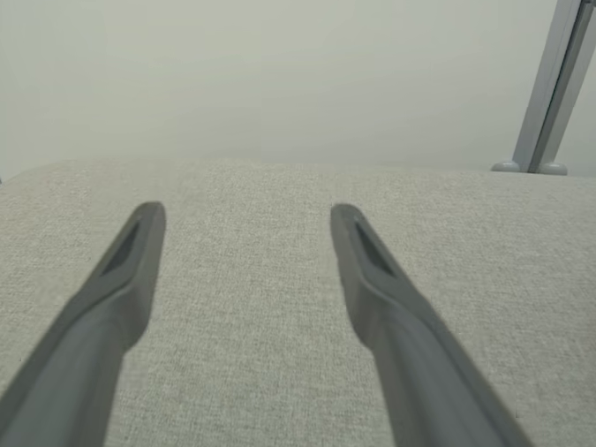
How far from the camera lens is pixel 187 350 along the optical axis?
23.1 centimetres

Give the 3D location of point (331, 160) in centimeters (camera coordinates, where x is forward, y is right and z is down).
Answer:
(73.4, 5.7, -10.9)

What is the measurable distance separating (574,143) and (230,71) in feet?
1.787

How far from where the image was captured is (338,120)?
0.695 metres

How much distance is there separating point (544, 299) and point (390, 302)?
0.227 meters

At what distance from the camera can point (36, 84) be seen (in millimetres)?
721

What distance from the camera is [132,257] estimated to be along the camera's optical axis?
83 mm

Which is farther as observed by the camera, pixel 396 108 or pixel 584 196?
pixel 396 108

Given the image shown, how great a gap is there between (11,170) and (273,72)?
590mm

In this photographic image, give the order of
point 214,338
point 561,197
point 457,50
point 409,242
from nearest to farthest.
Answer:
point 214,338 → point 409,242 → point 561,197 → point 457,50

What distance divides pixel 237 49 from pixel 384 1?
0.736ft

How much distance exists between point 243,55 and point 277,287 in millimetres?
490

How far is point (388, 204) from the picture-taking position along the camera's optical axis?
1.178ft

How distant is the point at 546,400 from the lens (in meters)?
0.212

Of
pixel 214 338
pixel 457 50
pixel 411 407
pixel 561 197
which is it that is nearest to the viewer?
pixel 411 407

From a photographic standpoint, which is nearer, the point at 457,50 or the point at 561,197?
the point at 561,197

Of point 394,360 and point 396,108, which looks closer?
point 394,360

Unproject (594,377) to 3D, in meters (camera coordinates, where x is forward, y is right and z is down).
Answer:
(0.222, 0.141, 0.073)

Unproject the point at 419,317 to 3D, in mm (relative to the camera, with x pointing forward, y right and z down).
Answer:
(75, 20, 15)

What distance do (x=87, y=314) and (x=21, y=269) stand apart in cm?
26.4

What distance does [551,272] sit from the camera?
285 mm

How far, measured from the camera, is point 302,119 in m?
0.702

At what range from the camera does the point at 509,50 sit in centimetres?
61.3
